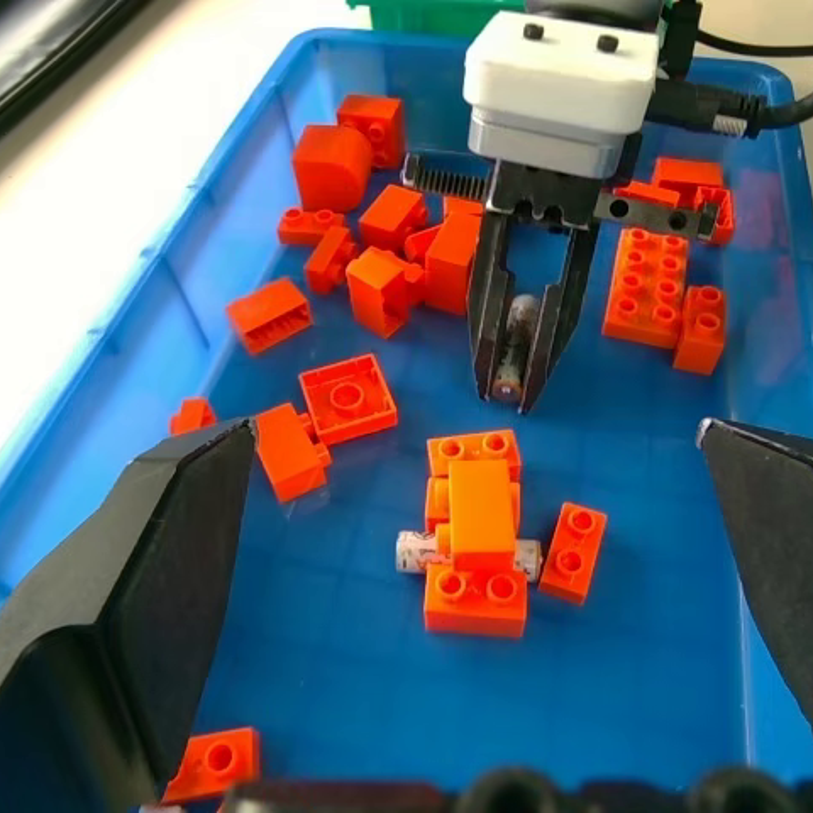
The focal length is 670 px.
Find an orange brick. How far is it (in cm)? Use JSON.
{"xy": [581, 525], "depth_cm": 21.5}
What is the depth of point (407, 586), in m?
0.216
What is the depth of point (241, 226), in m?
0.279
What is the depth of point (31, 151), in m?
0.368
